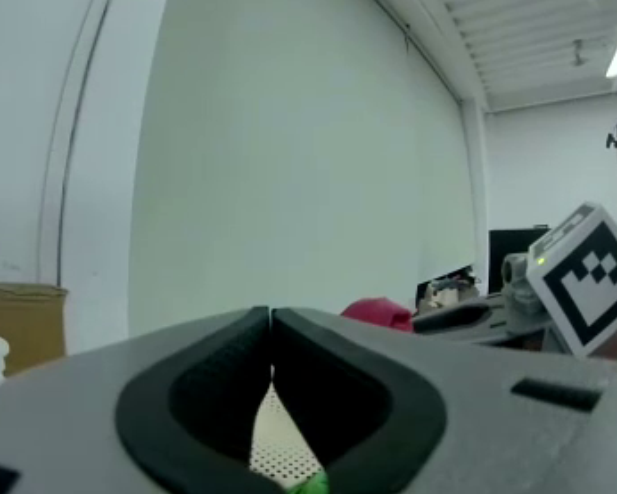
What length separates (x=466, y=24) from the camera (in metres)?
1.979

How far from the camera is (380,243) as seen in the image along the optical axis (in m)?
1.384

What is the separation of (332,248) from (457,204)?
2.183 meters

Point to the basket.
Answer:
[275, 444]

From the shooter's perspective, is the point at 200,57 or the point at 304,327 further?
the point at 200,57

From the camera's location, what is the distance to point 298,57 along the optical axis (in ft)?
2.789

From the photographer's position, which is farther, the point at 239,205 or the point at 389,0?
the point at 389,0

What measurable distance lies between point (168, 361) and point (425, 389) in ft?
0.225

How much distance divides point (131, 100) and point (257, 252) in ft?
1.801

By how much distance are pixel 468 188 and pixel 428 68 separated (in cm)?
159.4

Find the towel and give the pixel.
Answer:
[375,312]

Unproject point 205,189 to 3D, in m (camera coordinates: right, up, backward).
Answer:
(-0.262, 0.140, -0.641)

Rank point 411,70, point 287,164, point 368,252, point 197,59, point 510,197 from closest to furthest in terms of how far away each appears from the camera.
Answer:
point 197,59 < point 287,164 < point 368,252 < point 411,70 < point 510,197

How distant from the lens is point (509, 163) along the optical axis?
139.29 inches

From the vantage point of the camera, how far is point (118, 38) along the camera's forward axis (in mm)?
267

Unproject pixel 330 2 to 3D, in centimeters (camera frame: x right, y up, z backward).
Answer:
(15.3, 119.5, -98.8)

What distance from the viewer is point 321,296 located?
3.431 ft

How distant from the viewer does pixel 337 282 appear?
112.1 cm

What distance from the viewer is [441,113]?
236.1cm
